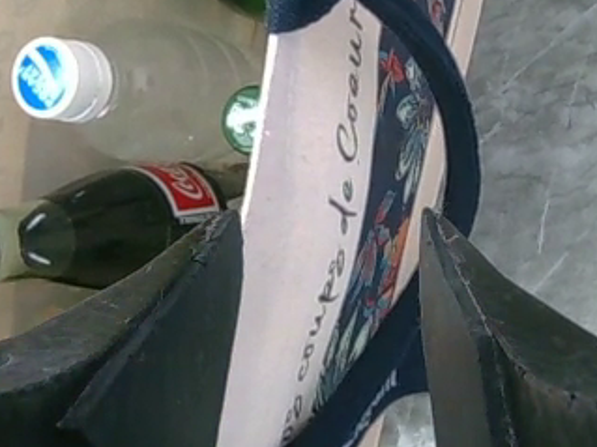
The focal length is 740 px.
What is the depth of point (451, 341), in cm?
9.9
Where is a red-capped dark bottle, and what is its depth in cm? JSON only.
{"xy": [107, 223], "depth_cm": 29.5}
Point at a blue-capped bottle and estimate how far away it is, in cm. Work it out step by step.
Pixel: (145, 88)
Opposite edges: (134, 25), (134, 161)
Apparent span = 161 - 25 = 136 px
Actual span ≈ 5.9 cm
Distance from the camera = focal length * actual span / apparent span = 740 * 5.9 / 136 = 32.1 cm
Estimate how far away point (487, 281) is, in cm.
10.4
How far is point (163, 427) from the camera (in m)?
0.092
